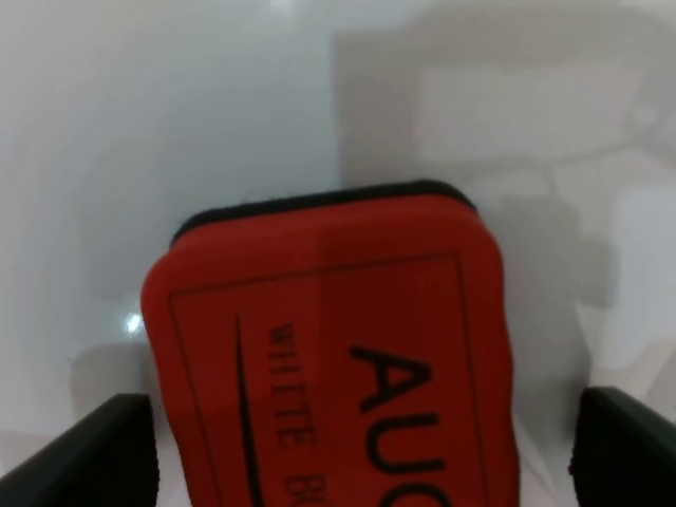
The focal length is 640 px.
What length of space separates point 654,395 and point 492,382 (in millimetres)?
38

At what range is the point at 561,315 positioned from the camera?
114 mm

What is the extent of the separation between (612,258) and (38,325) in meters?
0.10

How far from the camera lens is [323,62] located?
0.337ft

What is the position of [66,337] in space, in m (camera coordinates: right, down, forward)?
(-0.051, 0.016, 0.122)

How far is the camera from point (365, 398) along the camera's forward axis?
0.339 ft

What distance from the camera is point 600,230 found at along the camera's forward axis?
0.11 metres

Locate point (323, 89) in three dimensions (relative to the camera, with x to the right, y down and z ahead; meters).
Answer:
(-0.002, -0.026, 0.104)

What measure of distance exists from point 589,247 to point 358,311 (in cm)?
4.2

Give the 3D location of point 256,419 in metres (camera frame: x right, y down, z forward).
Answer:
(-0.013, 0.028, 0.105)

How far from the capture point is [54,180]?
0.11 m

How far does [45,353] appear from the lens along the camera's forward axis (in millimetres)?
123

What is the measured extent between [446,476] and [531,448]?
2.5 cm

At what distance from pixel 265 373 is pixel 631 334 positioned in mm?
65

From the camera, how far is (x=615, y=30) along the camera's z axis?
0.324ft

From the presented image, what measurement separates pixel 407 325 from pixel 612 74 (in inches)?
1.98

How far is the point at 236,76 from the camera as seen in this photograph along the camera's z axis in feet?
0.34

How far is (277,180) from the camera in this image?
4.30 inches
